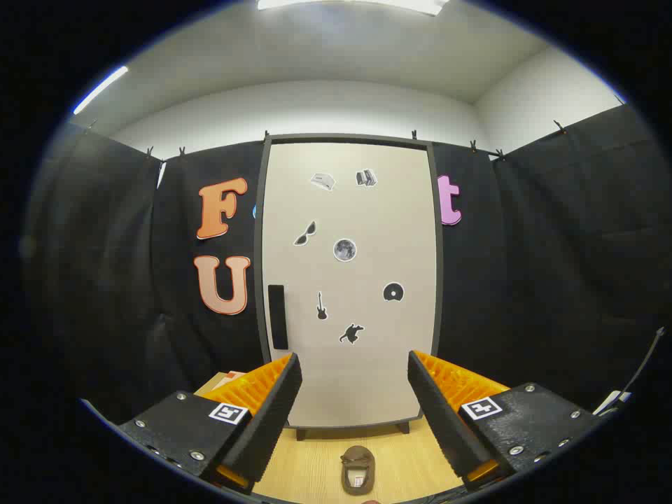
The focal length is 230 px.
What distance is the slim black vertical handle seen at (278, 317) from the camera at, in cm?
roughly 29.6 cm
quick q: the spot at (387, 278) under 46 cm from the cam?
yes
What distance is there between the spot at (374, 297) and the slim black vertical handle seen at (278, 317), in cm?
roughly 13.8 cm
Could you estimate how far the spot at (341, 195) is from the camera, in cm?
roughly 31.7 cm
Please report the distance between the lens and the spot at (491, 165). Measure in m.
roughly 0.943 m
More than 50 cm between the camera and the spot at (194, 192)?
yes
